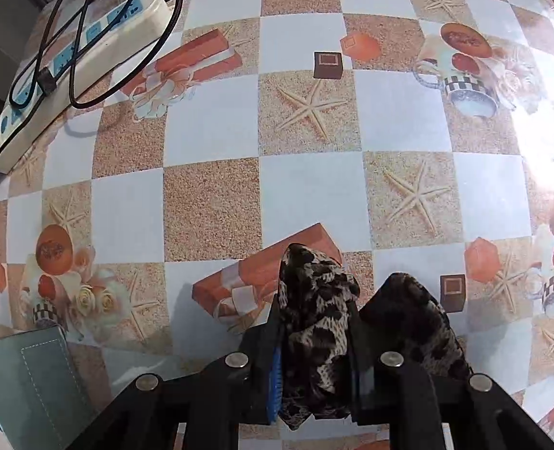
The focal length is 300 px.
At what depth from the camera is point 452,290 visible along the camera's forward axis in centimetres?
16.3

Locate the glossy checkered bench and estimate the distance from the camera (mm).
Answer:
[310, 184], 179 mm

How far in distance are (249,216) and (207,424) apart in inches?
5.38

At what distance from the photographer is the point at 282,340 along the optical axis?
8.9cm

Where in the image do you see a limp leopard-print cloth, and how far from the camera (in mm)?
(315, 334), 83 mm

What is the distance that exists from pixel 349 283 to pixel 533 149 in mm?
205

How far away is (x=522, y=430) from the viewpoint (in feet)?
0.117

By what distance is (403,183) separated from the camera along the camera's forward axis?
173mm

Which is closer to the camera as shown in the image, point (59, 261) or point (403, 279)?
point (403, 279)

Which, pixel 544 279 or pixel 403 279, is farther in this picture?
pixel 544 279

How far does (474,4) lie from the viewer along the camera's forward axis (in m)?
0.180

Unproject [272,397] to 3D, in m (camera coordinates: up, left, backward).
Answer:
(-0.044, 0.002, -0.067)

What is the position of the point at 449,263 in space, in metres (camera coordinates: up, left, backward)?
(-0.024, -0.109, -0.166)

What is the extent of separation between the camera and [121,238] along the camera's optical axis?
0.616 ft

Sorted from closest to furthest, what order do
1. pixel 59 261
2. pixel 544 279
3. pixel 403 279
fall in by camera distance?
pixel 403 279 < pixel 544 279 < pixel 59 261

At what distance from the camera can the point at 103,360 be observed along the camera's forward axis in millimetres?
181

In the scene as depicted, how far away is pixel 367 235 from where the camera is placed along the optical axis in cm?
17.3

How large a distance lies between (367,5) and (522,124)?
16.3 centimetres

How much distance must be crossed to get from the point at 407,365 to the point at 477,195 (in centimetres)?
15.5
